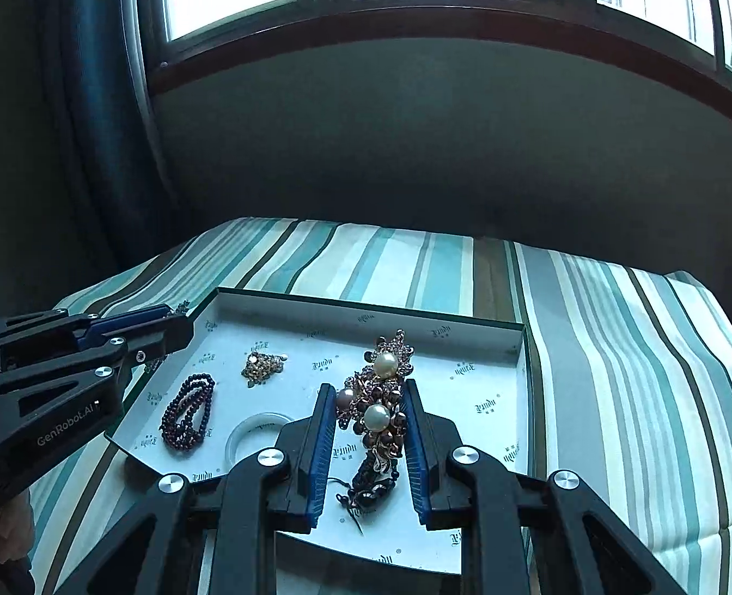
0.26 m — is the spot at pixel (x=621, y=300) closer than that to the camera?
A) Yes
B) No
B
I'm trying to tell which is farther from the camera, the spot at pixel (x=299, y=414) or the spot at pixel (x=398, y=105).
A) the spot at pixel (x=299, y=414)
B) the spot at pixel (x=398, y=105)
B
Between the spot at pixel (x=459, y=331) and the spot at pixel (x=645, y=231), how far is it?
A) 0.185 m
B) 0.661 m
C) 0.098 m
D) 0.350 m
B
